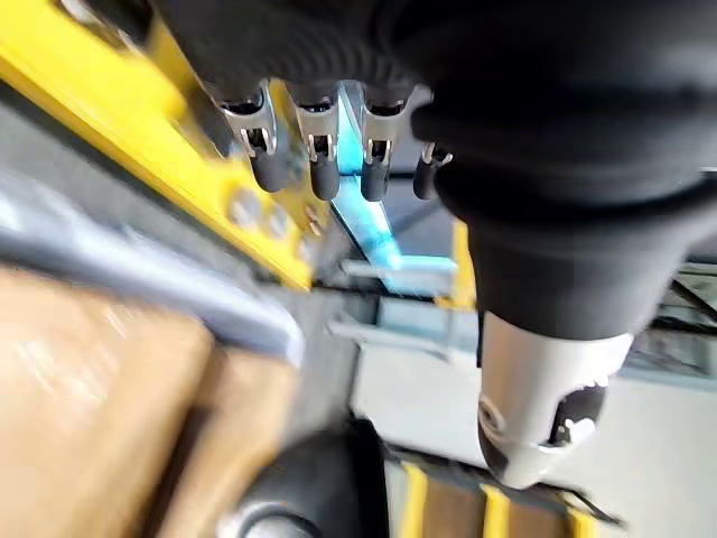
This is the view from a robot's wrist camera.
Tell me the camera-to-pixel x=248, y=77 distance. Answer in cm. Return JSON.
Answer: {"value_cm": 8.6}
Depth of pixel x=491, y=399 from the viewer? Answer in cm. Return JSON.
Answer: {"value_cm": 12.1}
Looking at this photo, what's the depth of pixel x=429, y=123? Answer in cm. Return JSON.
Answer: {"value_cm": 6.3}
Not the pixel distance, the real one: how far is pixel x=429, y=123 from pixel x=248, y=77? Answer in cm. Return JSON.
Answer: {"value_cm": 5.2}
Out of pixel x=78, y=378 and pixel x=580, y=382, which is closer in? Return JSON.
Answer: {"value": "pixel x=580, y=382"}
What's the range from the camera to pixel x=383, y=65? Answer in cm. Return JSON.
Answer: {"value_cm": 6.6}
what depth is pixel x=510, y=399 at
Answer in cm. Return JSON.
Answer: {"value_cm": 11.1}
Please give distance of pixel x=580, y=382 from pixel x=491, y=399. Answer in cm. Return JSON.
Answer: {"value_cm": 3.3}
